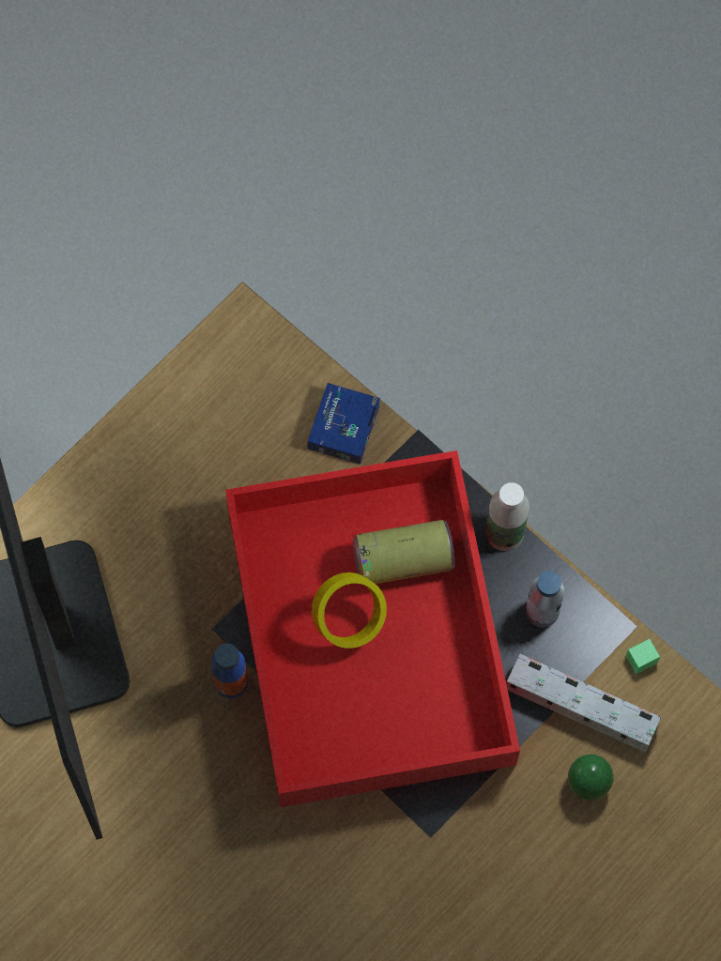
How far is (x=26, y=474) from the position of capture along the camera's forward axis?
13.813ft

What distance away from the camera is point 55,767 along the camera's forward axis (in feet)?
10.448

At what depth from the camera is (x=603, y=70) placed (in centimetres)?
447.6

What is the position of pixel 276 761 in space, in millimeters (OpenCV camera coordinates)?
(-103, 344, 3111)

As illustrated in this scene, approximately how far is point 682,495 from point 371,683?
1.135 metres

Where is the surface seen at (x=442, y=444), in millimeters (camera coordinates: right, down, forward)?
(137, -60, 4232)

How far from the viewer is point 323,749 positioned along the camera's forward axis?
125.61 inches

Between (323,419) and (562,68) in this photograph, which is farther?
(562,68)

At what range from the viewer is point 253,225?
172.00 inches

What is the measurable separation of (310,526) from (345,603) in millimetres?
113

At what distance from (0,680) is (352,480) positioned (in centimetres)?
51.3

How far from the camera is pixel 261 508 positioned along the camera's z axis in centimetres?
329.6

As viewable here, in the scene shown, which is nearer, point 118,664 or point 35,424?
point 118,664

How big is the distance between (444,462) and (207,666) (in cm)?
39.9

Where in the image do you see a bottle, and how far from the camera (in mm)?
(544,600), 3161 mm

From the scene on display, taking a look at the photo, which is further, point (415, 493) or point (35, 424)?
point (35, 424)

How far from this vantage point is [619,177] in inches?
173.38

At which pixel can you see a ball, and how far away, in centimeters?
[590, 777], 312.6 centimeters

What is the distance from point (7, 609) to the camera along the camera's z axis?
10.645 feet
